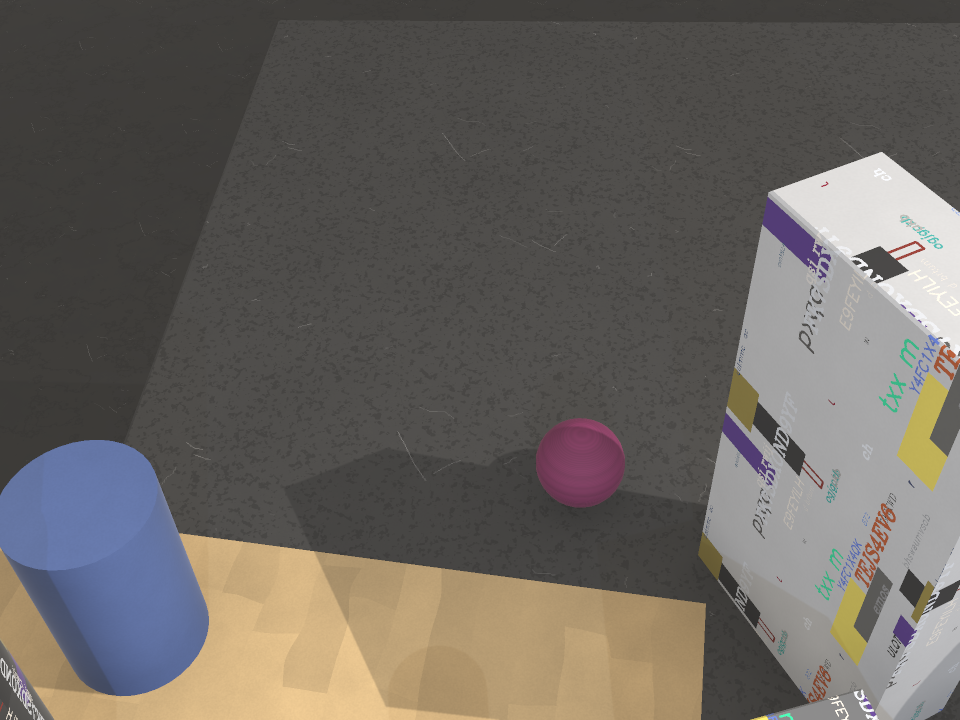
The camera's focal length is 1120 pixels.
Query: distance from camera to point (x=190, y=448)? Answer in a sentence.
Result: The distance between the lens and point (x=190, y=448) is 19.5 in.
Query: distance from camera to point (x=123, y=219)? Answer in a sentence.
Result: The distance between the lens and point (x=123, y=219) is 74.8 in.
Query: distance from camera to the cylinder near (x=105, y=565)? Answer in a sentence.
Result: The distance between the lens and the cylinder near (x=105, y=565) is 14.1 in.
